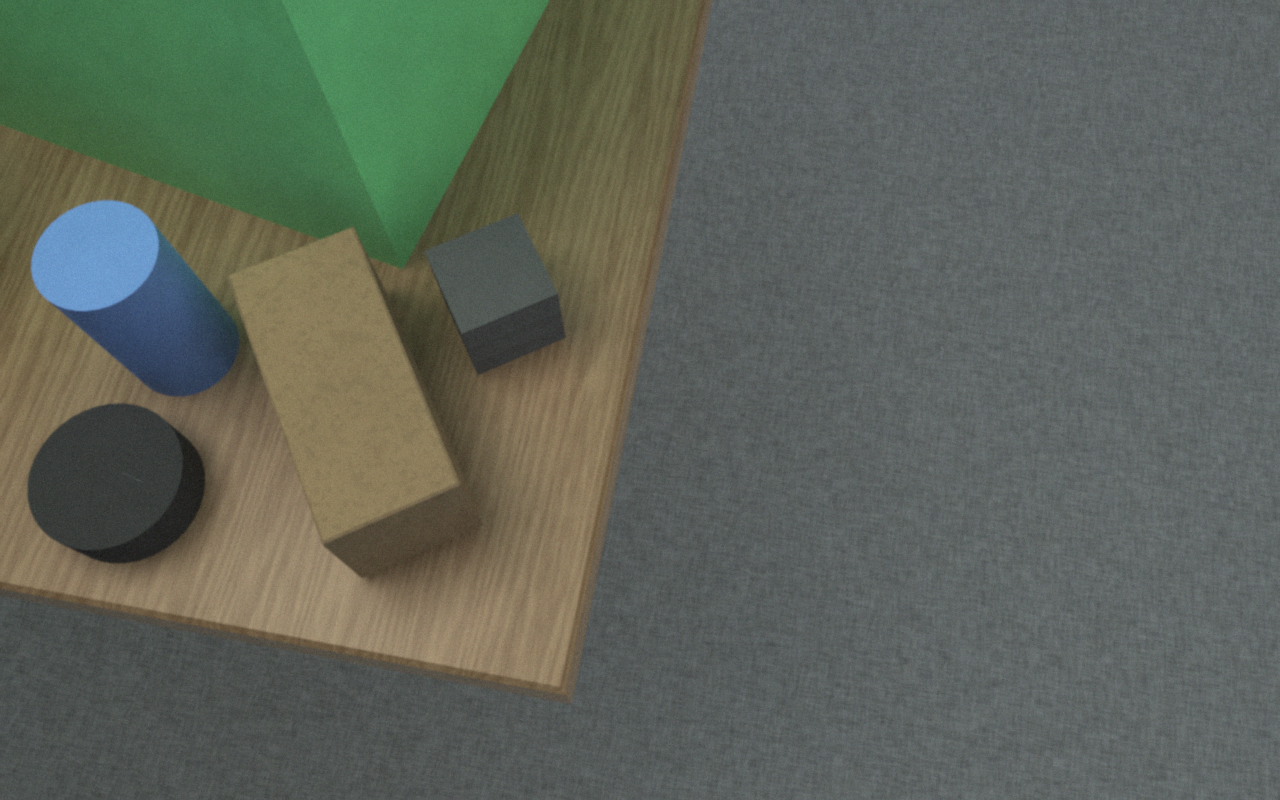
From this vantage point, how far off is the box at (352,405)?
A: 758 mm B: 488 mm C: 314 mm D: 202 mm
C
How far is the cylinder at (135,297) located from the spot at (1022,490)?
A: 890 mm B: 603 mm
A
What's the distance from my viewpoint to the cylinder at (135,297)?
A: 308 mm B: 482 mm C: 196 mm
A
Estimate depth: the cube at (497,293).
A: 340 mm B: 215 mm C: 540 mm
A
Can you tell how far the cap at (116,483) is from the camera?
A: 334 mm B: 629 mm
A
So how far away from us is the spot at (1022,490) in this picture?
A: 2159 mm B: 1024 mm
B
